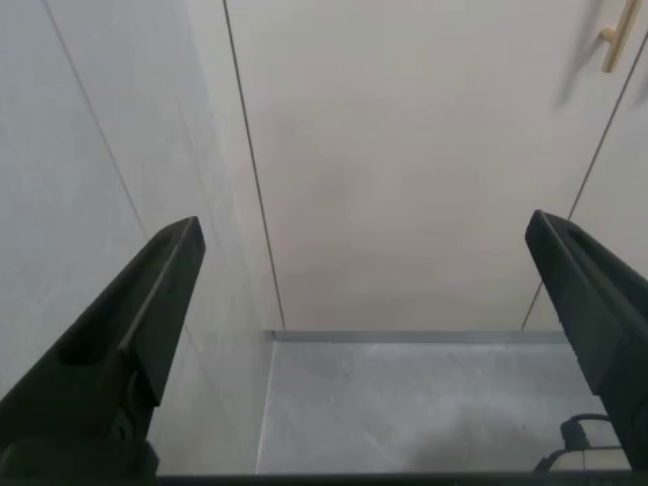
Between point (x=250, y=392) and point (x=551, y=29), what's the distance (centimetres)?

56.4 centimetres or so.

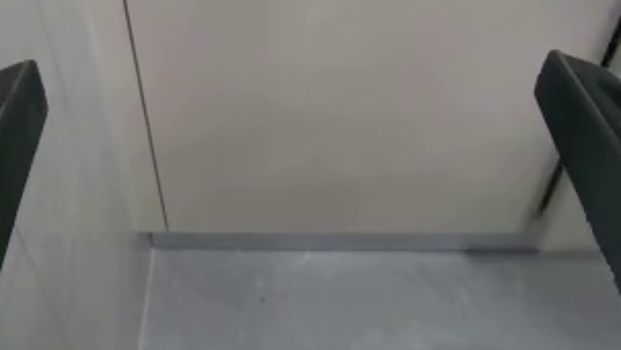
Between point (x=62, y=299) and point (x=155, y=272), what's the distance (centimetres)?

33.5 centimetres or so.

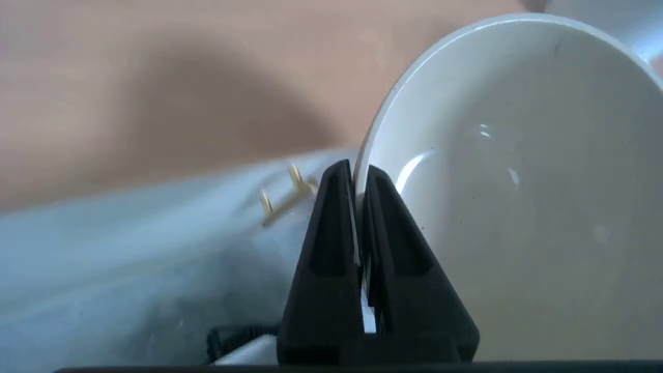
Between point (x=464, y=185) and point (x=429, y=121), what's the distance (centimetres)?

4.0 centimetres or so.

